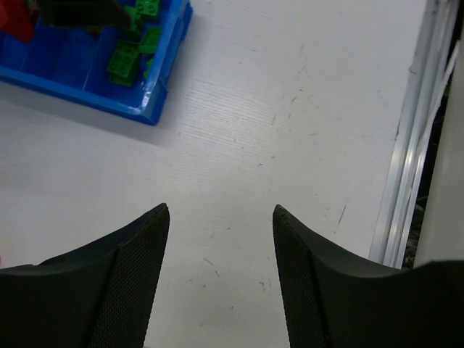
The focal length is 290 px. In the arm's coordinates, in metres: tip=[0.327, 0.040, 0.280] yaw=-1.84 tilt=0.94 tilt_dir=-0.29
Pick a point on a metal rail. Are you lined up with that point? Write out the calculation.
Metal rail: pixel (409, 145)
Where the gripper would land if lowered vertically: (223, 200)
Error right in the picture ~ 0.293 m
Error up in the picture ~ 0.086 m
Picture right, in the arm's axes = (cos(yaw), sin(yaw)) = (cos(-1.84), sin(-1.84)) = (-0.266, -0.964)
Picture up, in the arm's axes = (-sin(yaw), cos(yaw)) = (0.964, -0.266)
Move = error right * picture right + error up * picture up = 0.293 * (-0.266, -0.964) + 0.086 * (0.964, -0.266) = (0.005, -0.305) m
New position = tip + move = (0.327, 0.040) + (0.005, -0.305) = (0.332, -0.265) m
Distance to move = sqrt(0.005**2 + (-0.305)**2) = 0.305 m
Lined up (within 0.02 m)? 0.305 >= 0.02, so no
